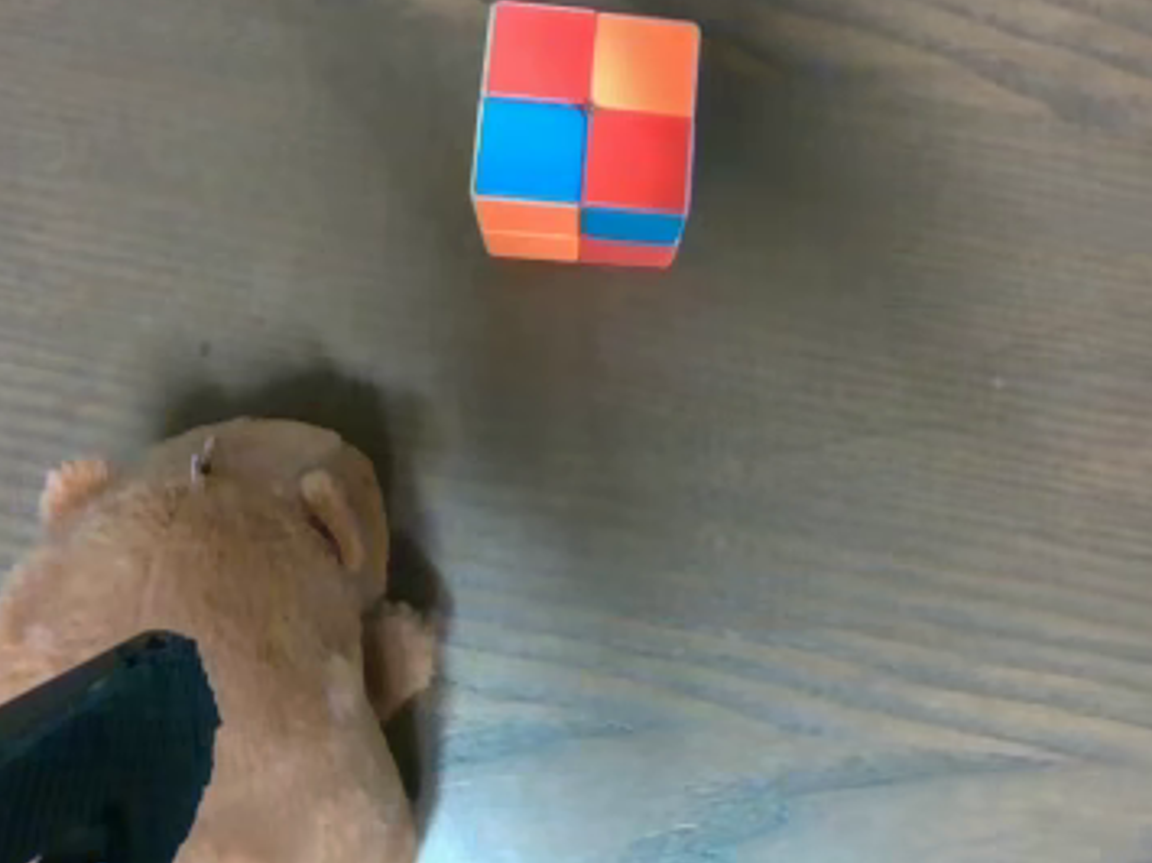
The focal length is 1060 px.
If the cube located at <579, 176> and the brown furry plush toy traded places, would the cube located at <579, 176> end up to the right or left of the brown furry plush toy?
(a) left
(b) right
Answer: (a) left
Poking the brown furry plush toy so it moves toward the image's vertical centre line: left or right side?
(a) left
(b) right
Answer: (a) left
